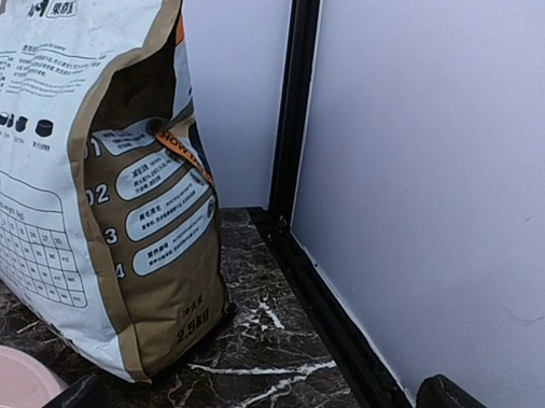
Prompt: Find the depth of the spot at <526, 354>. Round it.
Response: Close to 18 cm.

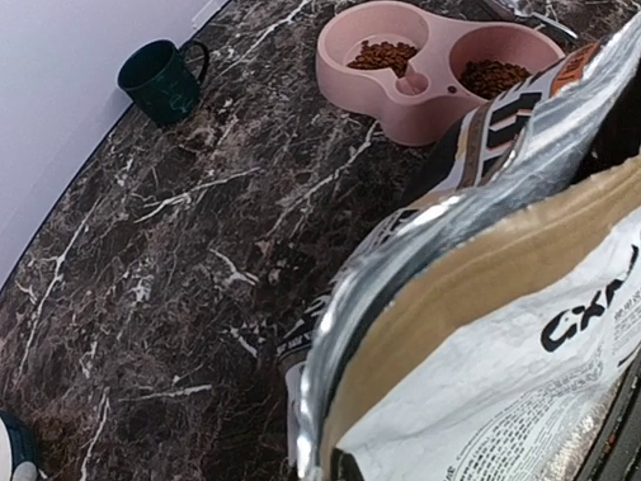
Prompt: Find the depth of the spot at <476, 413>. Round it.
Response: Close to 12 cm.

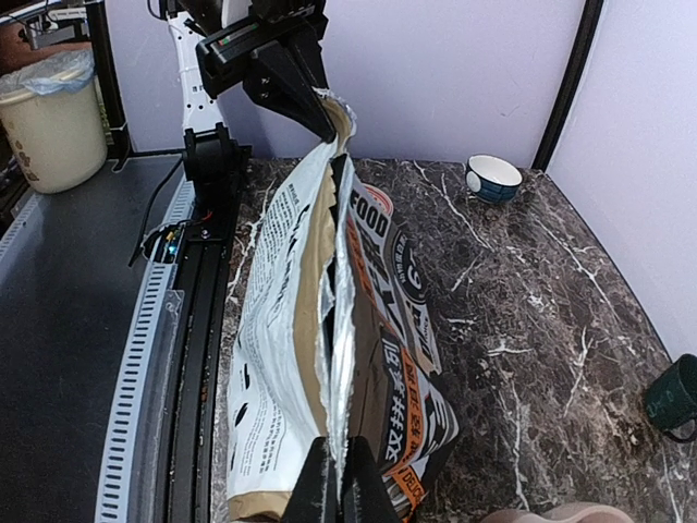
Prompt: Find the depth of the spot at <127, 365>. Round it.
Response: Close to 40 cm.

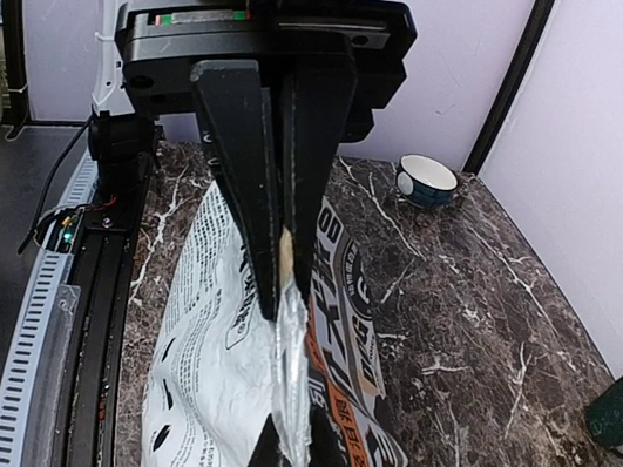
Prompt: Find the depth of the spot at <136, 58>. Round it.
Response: Close to 10 cm.

